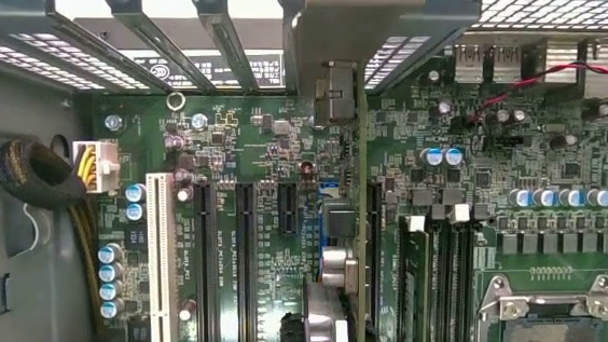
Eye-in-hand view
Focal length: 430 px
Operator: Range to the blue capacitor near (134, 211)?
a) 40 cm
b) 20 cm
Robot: b
